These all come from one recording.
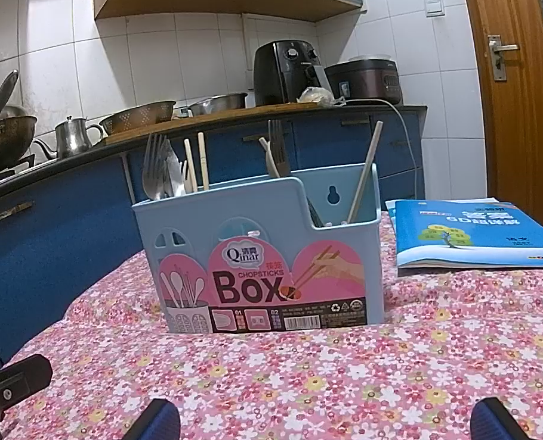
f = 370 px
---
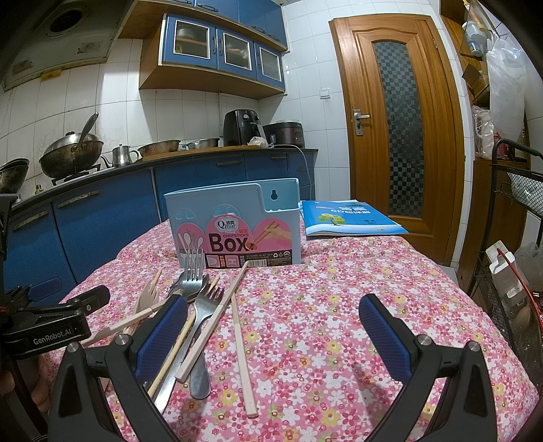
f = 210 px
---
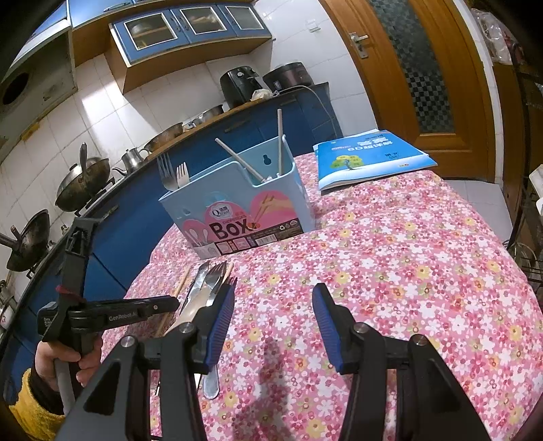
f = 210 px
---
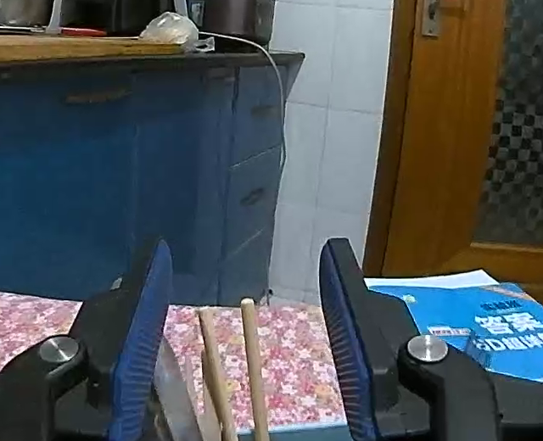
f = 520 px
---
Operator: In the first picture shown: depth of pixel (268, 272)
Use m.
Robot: 0.251
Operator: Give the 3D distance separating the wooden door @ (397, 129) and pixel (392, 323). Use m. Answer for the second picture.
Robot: 1.420
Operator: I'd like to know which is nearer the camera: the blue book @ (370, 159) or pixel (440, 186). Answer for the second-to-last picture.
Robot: pixel (440, 186)
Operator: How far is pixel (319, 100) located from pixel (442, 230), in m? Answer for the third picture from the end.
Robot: 1.292
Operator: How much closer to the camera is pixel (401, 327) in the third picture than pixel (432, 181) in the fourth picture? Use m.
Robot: 1.219
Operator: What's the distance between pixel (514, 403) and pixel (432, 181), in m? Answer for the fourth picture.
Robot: 1.317
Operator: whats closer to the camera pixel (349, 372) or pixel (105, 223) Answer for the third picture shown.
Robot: pixel (349, 372)
